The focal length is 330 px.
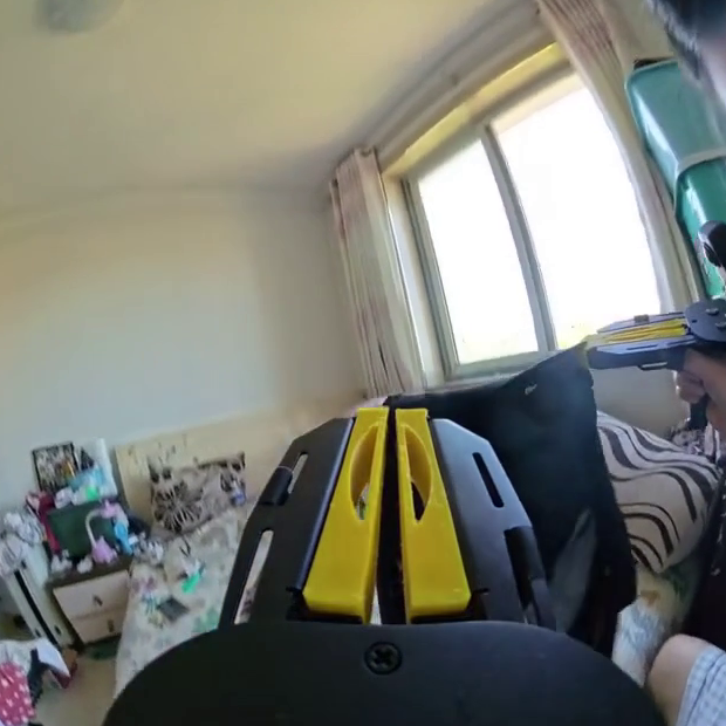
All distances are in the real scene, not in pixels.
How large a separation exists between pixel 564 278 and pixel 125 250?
11.251 feet

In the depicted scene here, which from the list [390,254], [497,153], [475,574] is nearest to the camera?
[475,574]

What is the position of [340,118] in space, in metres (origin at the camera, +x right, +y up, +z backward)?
(-0.228, 2.005, -2.330)

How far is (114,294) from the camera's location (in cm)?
237.0

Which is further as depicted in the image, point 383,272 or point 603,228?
point 383,272

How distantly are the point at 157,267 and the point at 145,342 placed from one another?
0.669 meters

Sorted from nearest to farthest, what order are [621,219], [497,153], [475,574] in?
1. [475,574]
2. [621,219]
3. [497,153]

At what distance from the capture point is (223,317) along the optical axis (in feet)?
9.255

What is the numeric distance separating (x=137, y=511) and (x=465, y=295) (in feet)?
10.265

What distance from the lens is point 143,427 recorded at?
2353 millimetres

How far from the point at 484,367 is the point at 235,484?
2.138m

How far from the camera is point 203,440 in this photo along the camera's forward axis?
252.7cm

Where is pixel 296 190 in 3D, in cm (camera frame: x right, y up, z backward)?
(-72.9, 185.0, -329.0)

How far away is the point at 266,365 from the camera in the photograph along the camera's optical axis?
295.1cm

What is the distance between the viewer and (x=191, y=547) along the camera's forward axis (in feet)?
5.703

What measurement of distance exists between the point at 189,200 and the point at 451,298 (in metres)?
2.615

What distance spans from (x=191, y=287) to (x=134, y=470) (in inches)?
63.05

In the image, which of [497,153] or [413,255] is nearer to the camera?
[497,153]

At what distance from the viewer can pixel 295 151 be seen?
2670 millimetres

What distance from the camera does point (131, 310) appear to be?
243.9 centimetres

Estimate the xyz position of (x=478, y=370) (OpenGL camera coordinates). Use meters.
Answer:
(0.908, -0.049, -2.511)

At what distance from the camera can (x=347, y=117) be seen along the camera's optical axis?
2328 millimetres
